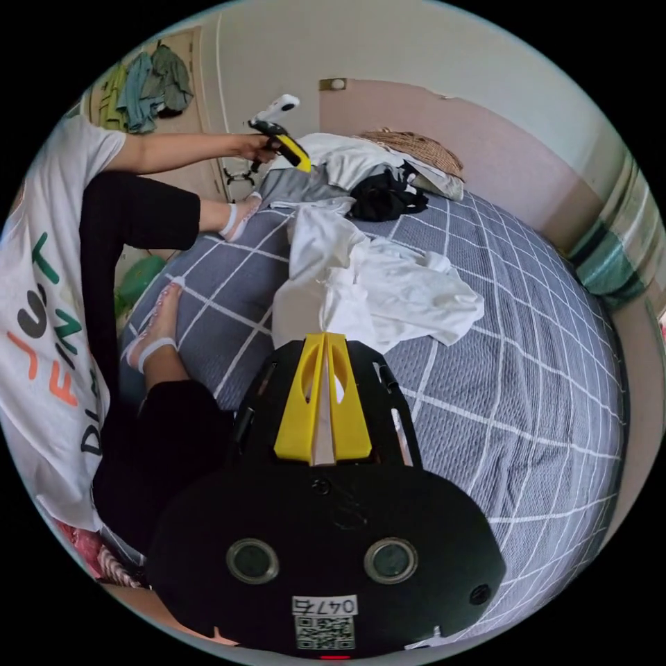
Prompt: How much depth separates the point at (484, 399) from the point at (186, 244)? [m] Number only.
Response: 0.094

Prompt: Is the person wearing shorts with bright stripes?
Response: No, plain black bottoms

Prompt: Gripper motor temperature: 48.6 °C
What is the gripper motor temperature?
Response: The gripper motor temperature is 48.6 °C.

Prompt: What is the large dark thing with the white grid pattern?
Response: A bed cover

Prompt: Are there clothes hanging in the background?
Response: Yes, at the upper left

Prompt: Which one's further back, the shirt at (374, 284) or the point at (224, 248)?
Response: point at (224, 248)

